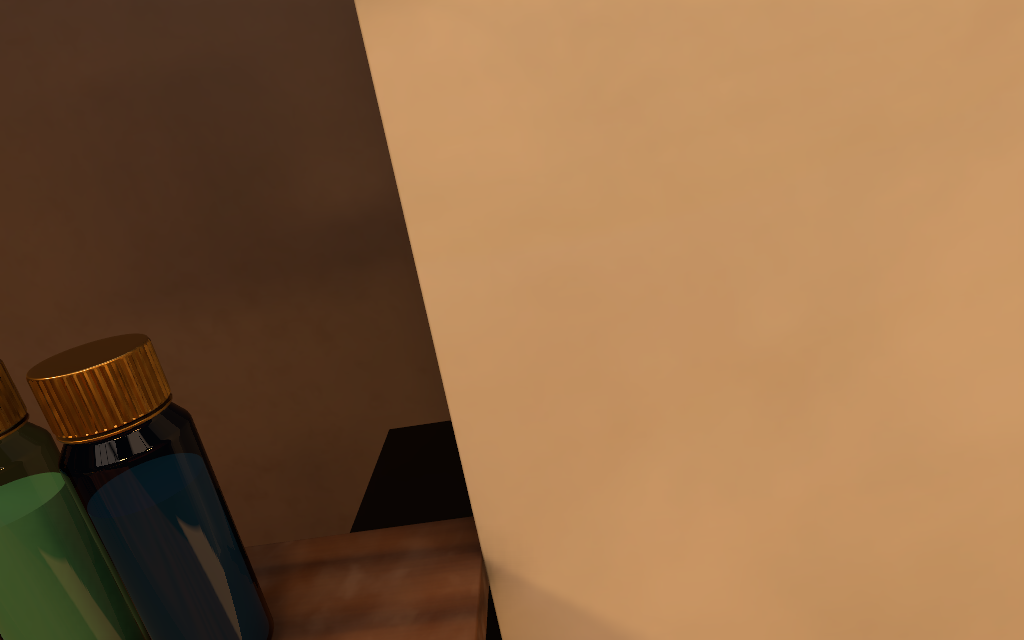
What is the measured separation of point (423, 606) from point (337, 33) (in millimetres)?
1032

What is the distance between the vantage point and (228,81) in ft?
3.723

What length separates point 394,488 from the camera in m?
0.878

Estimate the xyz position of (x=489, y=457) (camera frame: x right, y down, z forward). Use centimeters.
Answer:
(-1.6, 9.8, 42.8)

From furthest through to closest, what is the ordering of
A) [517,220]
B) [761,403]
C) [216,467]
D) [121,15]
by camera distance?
1. [216,467]
2. [121,15]
3. [761,403]
4. [517,220]

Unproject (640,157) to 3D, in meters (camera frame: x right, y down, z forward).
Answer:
(0.076, -0.096, 0.355)

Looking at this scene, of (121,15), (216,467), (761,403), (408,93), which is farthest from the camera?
(216,467)

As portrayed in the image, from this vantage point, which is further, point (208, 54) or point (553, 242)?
point (208, 54)

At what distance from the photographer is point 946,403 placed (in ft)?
1.346

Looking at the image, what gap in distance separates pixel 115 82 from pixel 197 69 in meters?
0.162

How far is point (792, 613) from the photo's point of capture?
1.562 ft

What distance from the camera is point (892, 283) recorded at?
1.249 feet

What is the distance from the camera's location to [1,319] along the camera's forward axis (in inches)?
51.45

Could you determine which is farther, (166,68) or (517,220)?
(166,68)

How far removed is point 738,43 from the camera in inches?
13.12

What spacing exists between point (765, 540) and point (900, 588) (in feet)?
0.394

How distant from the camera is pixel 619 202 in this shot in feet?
1.195

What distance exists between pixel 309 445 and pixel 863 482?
4.049ft

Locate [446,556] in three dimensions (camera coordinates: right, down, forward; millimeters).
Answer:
(-51, 183, 465)

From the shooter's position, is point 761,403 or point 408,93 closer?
point 408,93

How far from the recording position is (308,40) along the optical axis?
110.9 cm

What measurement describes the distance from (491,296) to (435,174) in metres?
0.083

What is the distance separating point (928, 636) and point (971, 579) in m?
0.062
